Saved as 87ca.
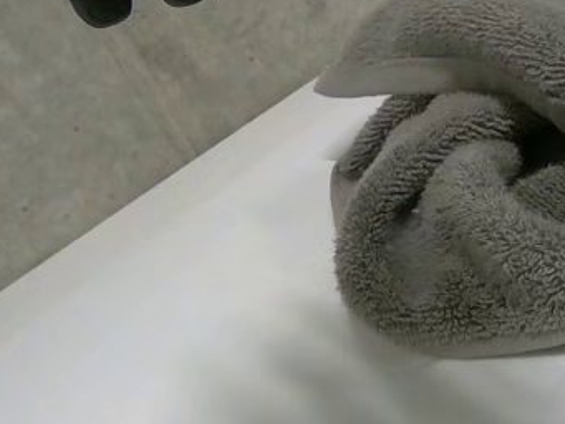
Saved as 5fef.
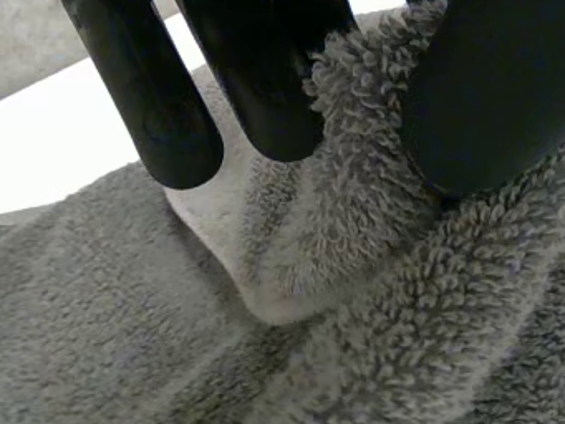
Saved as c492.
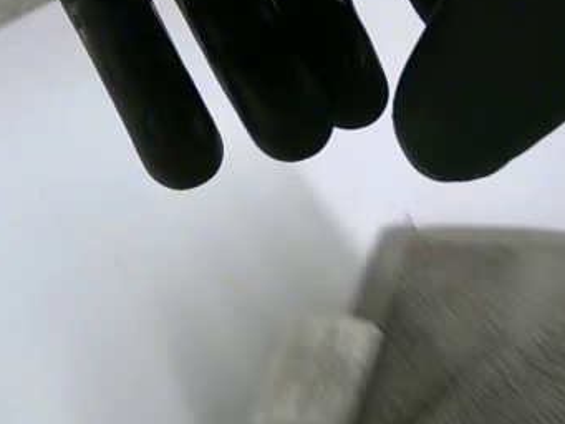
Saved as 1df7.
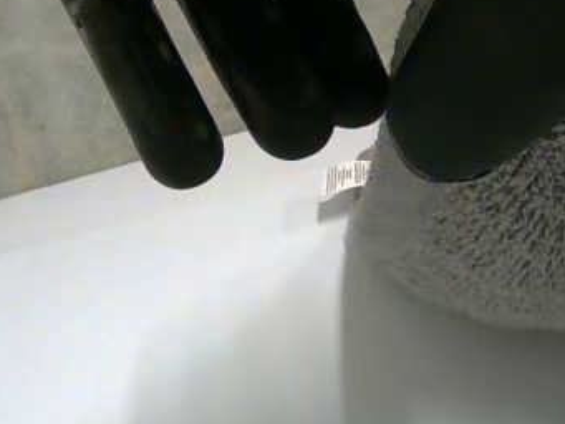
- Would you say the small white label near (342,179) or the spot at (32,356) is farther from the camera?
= small white label near (342,179)
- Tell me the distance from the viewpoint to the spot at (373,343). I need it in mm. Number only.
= 359
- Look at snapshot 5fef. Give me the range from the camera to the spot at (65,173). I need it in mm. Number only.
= 566
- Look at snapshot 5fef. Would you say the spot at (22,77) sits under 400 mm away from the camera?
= no
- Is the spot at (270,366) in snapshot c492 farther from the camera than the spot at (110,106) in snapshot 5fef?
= no
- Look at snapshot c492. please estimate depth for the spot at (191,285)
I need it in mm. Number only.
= 391
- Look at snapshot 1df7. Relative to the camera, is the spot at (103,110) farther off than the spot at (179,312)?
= yes
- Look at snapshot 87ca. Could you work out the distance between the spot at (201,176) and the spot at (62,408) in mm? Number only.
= 273
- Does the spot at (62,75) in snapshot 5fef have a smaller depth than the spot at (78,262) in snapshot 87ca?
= no
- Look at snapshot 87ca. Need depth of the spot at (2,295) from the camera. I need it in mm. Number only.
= 610
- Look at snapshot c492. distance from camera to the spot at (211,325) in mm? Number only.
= 372
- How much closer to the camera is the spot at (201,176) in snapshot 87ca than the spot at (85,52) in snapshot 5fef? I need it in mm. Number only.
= 114
